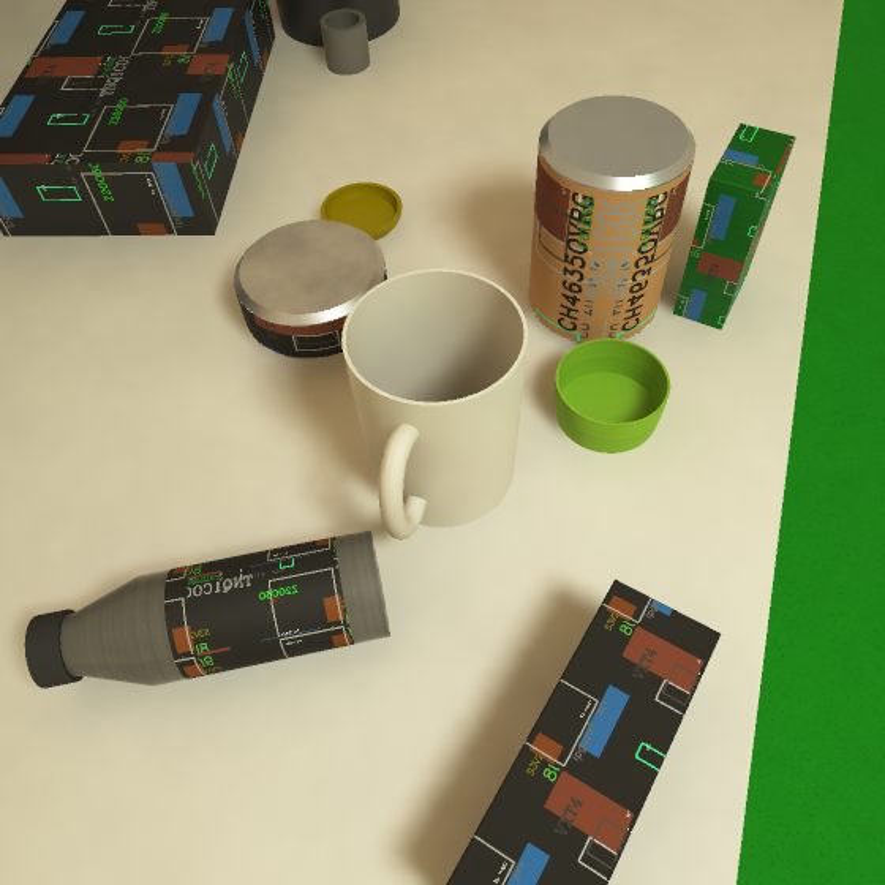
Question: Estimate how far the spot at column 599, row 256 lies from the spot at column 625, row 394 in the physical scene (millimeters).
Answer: 75 mm

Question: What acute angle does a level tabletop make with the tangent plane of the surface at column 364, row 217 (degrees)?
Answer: 0°

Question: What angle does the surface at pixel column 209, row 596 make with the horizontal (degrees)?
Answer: 6°

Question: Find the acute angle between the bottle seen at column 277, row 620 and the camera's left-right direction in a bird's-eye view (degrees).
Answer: 12°

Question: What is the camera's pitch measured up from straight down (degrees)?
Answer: 36°

